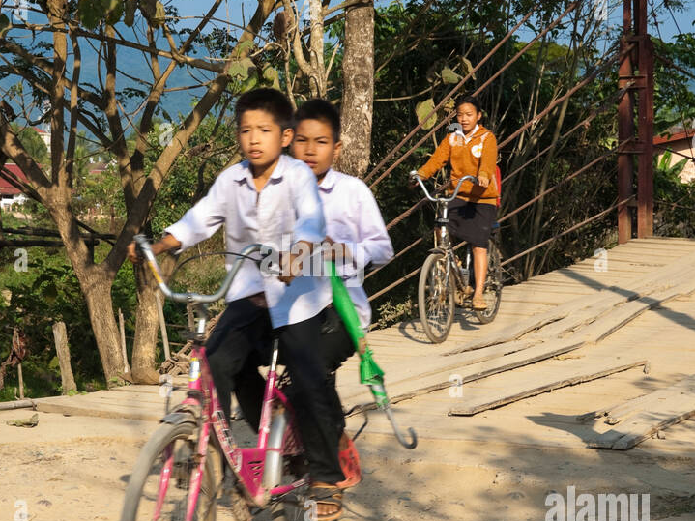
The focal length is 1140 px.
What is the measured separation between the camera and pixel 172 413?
3.61 meters

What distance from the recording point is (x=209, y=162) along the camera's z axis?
14054 millimetres

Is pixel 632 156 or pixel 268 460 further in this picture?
pixel 632 156

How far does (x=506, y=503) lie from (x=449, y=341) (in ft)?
11.8

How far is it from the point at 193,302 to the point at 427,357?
4.37 meters

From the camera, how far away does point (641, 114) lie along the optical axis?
11.2 meters

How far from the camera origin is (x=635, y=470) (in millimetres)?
5098

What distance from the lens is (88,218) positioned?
2748 cm

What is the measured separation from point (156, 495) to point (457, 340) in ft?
17.1

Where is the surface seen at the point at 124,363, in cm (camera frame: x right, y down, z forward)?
(-206, 96, 1048)

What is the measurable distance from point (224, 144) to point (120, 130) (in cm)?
165

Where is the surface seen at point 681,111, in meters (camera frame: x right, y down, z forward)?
(4.27, -1.90, 14.85)

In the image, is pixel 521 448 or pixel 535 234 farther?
pixel 535 234

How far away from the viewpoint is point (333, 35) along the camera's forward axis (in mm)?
15315

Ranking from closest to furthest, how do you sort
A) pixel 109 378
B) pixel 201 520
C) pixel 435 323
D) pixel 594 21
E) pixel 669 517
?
pixel 201 520 → pixel 669 517 → pixel 435 323 → pixel 109 378 → pixel 594 21

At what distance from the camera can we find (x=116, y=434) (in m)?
6.08

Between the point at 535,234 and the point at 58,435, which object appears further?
the point at 535,234

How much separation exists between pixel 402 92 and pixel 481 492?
9.77 m

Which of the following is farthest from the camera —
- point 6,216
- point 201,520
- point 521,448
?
point 6,216

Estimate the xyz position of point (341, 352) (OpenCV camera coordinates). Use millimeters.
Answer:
(-22, 350, 4342)

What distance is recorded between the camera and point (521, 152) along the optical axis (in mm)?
13885

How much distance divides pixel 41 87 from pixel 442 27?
4.94 m

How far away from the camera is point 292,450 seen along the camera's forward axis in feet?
14.0
